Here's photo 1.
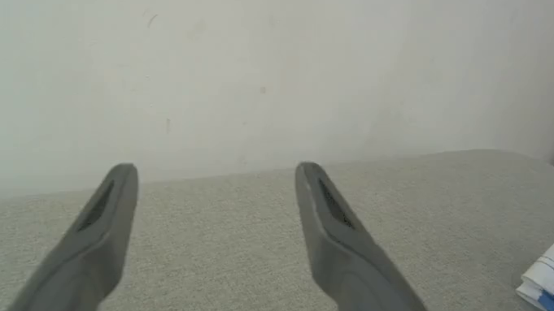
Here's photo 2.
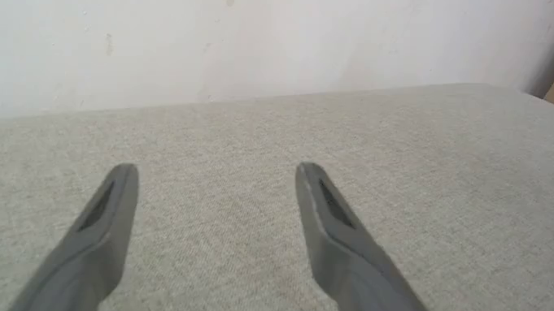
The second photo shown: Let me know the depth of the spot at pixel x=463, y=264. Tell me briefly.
182 mm from the camera.

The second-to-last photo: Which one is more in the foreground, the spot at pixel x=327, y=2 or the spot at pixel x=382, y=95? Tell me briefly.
Looks like the spot at pixel x=327, y=2.

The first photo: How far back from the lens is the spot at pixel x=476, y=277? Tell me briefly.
Roughly 307 mm.

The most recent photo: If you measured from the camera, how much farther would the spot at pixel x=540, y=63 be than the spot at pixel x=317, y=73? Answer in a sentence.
Depth difference is 430 mm.

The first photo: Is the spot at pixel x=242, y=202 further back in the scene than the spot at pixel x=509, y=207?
No.

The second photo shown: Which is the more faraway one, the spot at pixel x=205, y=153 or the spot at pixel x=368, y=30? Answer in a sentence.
That would be the spot at pixel x=368, y=30.

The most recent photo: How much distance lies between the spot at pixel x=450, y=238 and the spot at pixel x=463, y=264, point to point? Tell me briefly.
Just about 16 mm.

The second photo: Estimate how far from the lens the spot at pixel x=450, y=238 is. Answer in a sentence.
The camera is 195 mm from the spot at pixel x=450, y=238.

